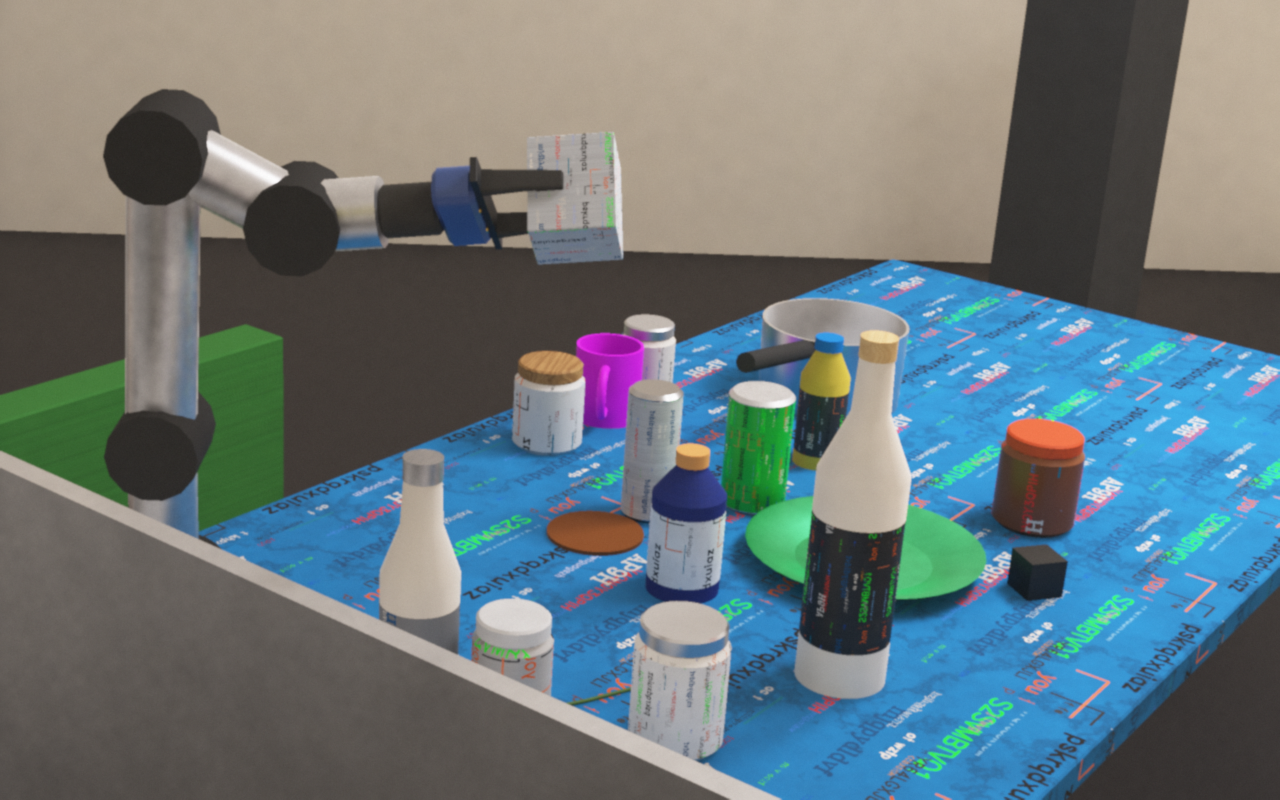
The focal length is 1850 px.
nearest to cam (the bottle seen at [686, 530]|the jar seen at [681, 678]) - the jar
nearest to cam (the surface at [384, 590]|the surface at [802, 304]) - the surface at [384, 590]
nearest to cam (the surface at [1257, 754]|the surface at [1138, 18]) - the surface at [1257, 754]
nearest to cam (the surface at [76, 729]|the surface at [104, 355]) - the surface at [76, 729]
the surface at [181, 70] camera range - 5.11 m
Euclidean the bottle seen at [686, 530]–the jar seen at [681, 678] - 0.27 m
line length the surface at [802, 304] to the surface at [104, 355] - 2.57 m
